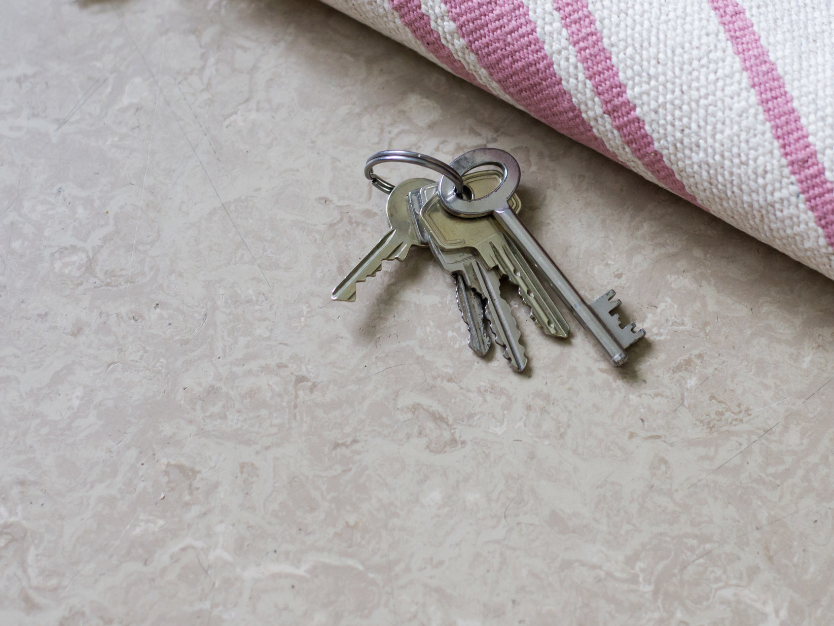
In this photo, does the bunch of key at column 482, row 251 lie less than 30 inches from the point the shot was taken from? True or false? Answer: True.
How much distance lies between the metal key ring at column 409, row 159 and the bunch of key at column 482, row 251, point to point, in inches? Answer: 1.3
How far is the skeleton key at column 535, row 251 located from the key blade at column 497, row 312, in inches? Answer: 0.8
